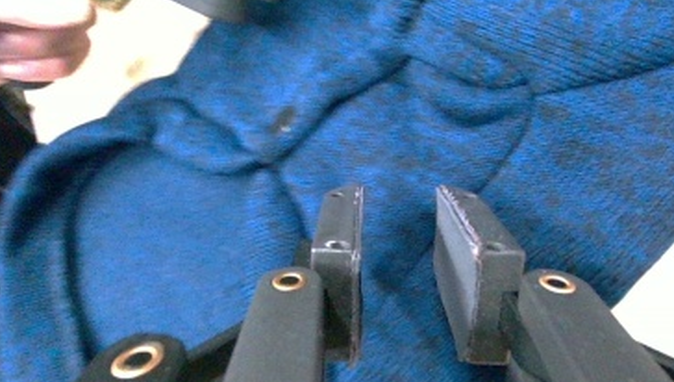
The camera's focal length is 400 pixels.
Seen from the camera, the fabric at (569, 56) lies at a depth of 0.115 m.
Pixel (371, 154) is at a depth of 0.139 m.
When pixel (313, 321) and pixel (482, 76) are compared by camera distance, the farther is pixel (482, 76).
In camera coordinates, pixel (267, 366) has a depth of 0.052 m.
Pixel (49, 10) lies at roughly 0.142 m from the camera.
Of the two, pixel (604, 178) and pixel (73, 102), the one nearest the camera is pixel (604, 178).
